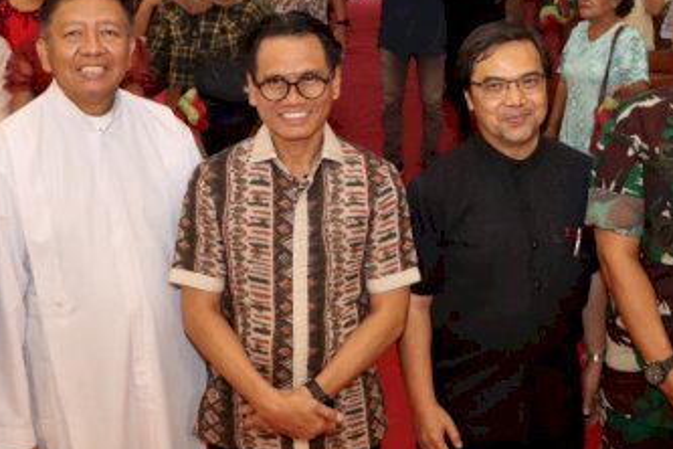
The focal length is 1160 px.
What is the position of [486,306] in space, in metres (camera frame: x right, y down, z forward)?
(0.32, 0.17, 2.46)

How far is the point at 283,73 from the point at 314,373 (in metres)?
0.62

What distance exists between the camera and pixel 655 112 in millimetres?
2398

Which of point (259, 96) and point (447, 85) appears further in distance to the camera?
point (447, 85)

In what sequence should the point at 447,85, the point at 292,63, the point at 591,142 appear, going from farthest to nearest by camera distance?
the point at 447,85 > the point at 591,142 > the point at 292,63

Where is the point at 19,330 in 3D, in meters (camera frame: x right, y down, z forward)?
(-0.67, 0.22, 2.44)

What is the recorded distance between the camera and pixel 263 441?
240 centimetres

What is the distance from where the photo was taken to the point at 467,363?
251 centimetres

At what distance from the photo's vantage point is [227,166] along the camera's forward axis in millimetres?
2373

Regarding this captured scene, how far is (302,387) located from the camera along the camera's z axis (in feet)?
7.68

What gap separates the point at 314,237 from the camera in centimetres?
235

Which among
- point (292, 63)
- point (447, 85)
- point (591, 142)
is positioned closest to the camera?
point (292, 63)

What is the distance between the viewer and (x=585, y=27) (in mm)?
4267

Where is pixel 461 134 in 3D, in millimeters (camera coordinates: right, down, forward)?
(768, -551, 7091)

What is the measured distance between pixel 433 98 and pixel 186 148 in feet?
12.3

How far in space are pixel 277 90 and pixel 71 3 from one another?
480mm

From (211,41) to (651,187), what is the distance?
7.03 ft

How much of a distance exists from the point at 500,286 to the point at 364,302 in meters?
0.29

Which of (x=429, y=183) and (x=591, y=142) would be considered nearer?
(x=429, y=183)

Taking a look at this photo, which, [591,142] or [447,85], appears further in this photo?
[447,85]

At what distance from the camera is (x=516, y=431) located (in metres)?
2.52

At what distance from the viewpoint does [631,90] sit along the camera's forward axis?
382cm

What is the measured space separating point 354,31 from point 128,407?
8.48 metres
